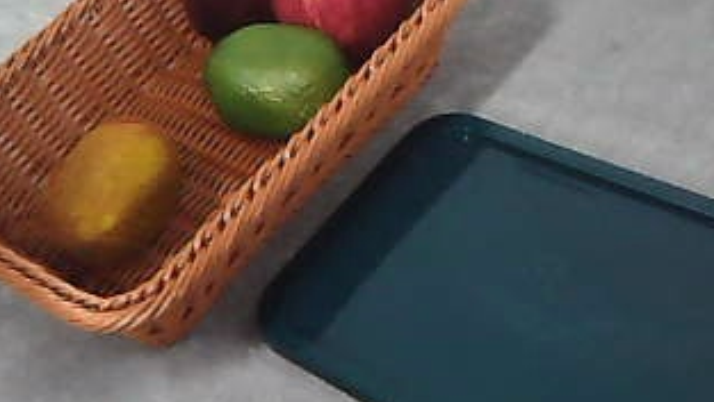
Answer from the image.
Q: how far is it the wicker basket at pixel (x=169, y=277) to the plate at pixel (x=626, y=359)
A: My estimate is 19.0 cm.
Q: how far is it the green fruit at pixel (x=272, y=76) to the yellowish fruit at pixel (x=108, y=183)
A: My estimate is 9.5 cm.
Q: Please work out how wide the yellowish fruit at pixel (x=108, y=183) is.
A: Close to 6.1 cm.
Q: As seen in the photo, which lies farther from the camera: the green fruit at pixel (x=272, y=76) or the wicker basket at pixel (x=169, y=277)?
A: The green fruit.
